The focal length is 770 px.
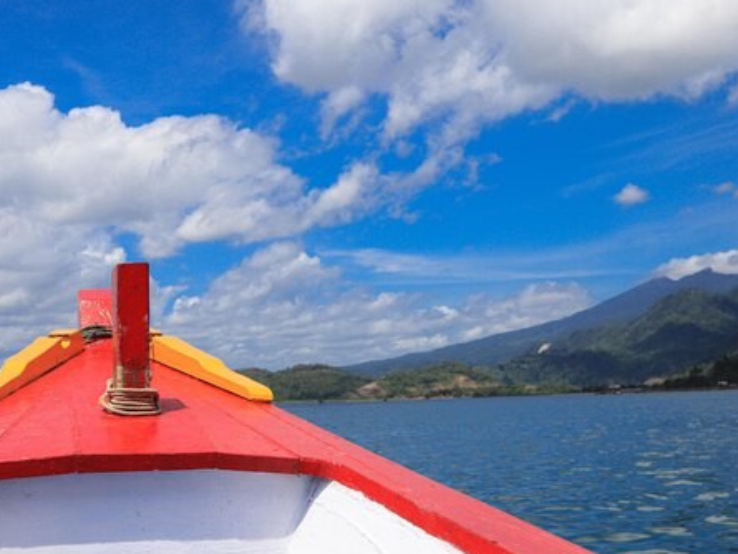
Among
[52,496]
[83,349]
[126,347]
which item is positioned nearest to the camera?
[52,496]

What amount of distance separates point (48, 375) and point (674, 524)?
14.4 metres

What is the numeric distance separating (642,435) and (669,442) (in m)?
6.24

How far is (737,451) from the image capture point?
3496cm

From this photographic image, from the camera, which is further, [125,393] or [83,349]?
[83,349]

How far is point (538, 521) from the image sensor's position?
17.0 m

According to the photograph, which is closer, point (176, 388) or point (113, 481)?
point (113, 481)

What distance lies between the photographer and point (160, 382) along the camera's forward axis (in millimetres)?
5862

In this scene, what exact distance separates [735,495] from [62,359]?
19598 mm

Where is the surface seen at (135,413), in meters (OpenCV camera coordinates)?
(-1.30, 0.76, 4.17)

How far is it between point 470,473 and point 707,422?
132 feet

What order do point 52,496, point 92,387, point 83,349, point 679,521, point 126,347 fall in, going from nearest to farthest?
point 52,496 < point 126,347 < point 92,387 < point 83,349 < point 679,521

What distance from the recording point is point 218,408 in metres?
4.95

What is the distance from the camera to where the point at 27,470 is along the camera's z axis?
10.5 ft

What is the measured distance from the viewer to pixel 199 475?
3623mm

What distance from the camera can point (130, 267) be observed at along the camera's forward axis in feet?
13.0

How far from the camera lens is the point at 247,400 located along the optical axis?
561 centimetres

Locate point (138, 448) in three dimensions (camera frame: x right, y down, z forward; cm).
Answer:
(-106, 79, 344)

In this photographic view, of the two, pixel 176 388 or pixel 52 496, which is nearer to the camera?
pixel 52 496

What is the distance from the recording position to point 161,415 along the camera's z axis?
4326mm

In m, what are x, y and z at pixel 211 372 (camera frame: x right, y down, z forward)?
(-1.26, 0.77, 6.04)

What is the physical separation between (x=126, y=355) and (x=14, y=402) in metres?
1.42

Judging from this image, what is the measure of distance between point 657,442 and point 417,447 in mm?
14163
